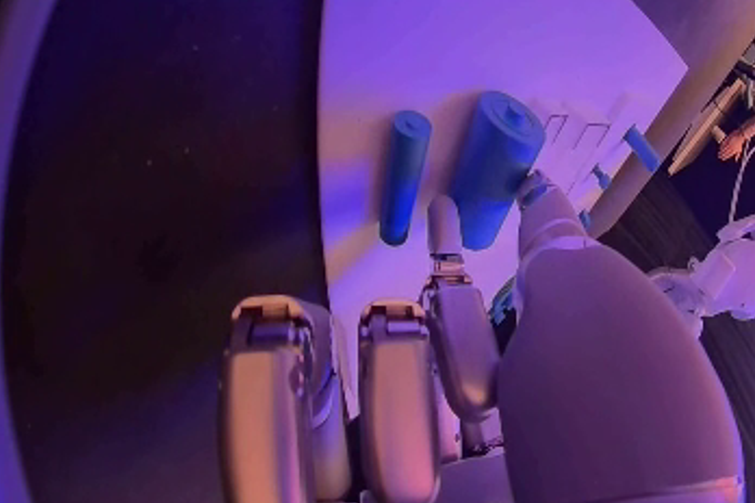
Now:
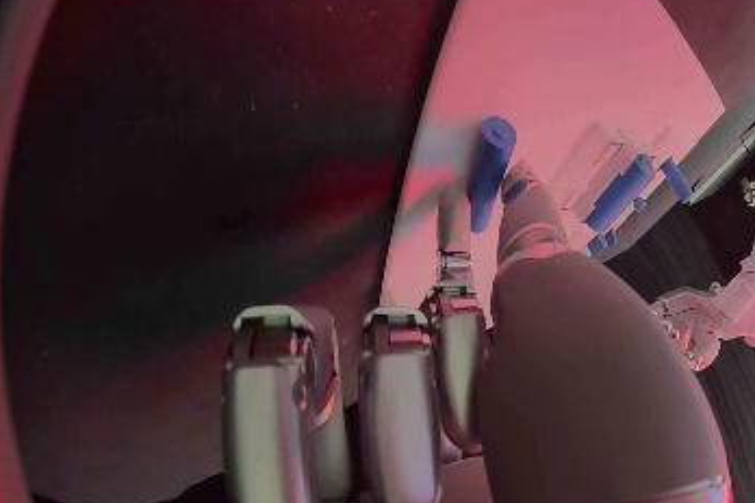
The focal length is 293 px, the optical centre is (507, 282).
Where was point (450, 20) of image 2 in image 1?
[325, 17]
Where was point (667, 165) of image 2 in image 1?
[630, 135]
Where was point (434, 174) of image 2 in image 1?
[349, 180]
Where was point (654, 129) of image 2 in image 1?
[606, 97]
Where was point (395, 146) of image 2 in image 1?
[300, 159]
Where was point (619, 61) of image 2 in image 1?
[543, 23]
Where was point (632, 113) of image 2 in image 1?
[574, 80]
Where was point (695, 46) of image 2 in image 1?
out of view
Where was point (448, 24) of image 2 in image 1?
[324, 22]
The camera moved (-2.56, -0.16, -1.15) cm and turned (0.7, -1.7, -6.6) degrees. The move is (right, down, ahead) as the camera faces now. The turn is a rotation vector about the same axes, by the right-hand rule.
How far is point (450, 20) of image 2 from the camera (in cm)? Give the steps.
Match in image 1: (325, 17)
Lens distortion: too large to triangulate
Depth by eye: about 7.5 cm
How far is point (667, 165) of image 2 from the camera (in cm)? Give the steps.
Match in image 1: (630, 135)
Lens distortion: too large to triangulate
Depth by eye: about 27.2 cm
